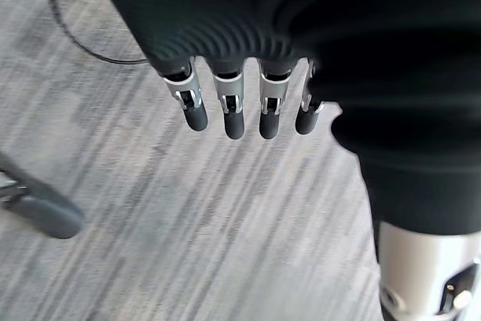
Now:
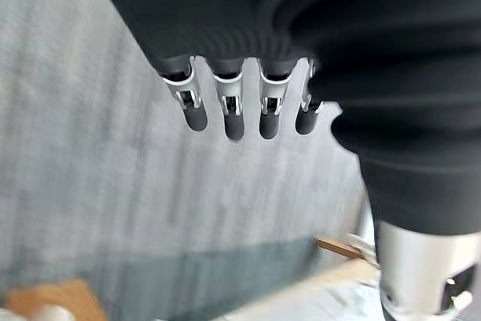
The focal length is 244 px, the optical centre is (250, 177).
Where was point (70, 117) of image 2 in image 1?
[189, 202]
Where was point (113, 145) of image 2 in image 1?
[212, 234]
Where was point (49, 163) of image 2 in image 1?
[155, 240]
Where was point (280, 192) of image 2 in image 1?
[347, 315]
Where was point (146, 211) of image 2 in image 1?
[214, 306]
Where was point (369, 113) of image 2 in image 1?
on the gripper
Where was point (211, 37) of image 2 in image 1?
on the gripper
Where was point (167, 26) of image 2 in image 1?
on the gripper
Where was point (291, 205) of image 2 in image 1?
out of view
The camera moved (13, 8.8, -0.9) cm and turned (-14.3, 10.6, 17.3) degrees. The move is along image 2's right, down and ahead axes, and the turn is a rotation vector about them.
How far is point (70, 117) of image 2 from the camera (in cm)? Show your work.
Match in image 1: (189, 202)
Lens distortion: small
With the camera's turn undone = (189, 202) rotated by (14.3, -10.6, -17.3) degrees = (141, 166)
Disparity in x = 141 - 70 = 71 px
Pixels from centre = 141 - 250 = -109 px
Depth = (focal length × move right - pixels from centre × move ahead) / disparity = (244 × 13 - (-109) × (-0.9)) / 71 = (3172 - 98.1) / 71 = 3073.9 / 71 = 43.3 cm
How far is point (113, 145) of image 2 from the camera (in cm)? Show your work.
Match in image 1: (212, 234)
Lens distortion: small
With the camera's turn undone = (212, 234) rotated by (14.3, -10.6, -17.3) degrees = (176, 189)
Disparity in x = 176 - 113 = 63 px
Pixels from centre = 176 - 250 = -74 px
Depth = (focal length × move right - pixels from centre × move ahead) / disparity = (244 × 13 - (-74) × (-0.9)) / 63 = (3172 - 66.6) / 63 = 3105.4 / 63 = 49.3 cm
